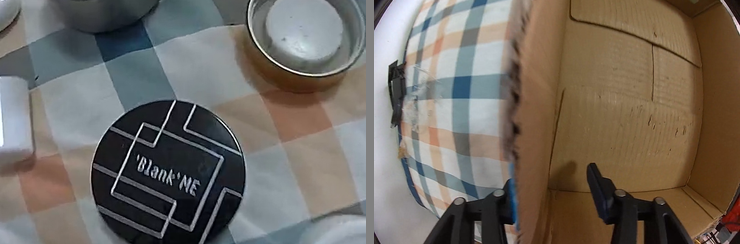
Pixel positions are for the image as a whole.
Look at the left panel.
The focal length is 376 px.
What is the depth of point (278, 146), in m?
0.204
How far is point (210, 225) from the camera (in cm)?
18.0
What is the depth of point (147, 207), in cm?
18.2
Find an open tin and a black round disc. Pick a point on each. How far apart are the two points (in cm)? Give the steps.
Open tin: at (303, 31), depth ≈ 18.9 cm
Black round disc: at (169, 176), depth ≈ 18.3 cm
Offset in the image plane ≈ 10.6 cm
Depth offset = 18.9 − 18.3 = 0.6 cm
Straight-line distance = √(offset in the image plane² + depth offset²) = √(10.6² + 0.6²) = 10.6 cm
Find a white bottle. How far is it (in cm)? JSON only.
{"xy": [4, 125], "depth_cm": 18.7}
